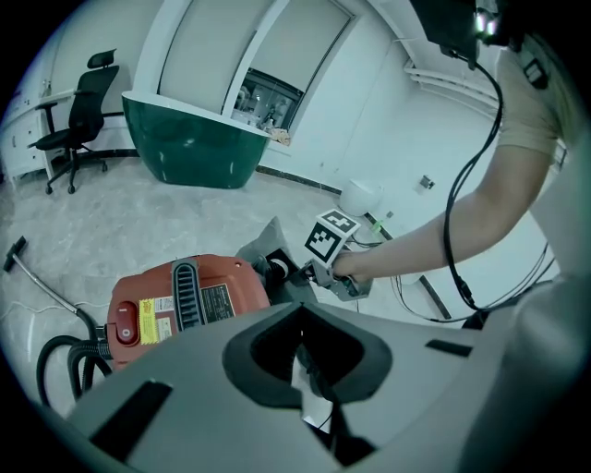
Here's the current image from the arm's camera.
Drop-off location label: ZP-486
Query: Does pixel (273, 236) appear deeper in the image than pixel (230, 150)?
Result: No
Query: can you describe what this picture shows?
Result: A fisheye view from a gripper in a white room, with a person's arm reaching in to hold a device with a marker cube, near a red vacuum cleaner and a green tub.
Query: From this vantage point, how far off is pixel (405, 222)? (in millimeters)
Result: 1768
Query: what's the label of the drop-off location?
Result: ZP-486
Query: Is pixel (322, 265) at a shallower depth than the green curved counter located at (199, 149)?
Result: Yes
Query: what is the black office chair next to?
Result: The black office chair is next to the green tub, by the wall.
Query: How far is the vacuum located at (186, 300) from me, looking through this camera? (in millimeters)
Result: 128
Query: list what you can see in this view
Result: An office chair, a green tub, a red vacuum cleaner with a hose, a person's arm, a cube with black and white markers, some cables and a window.
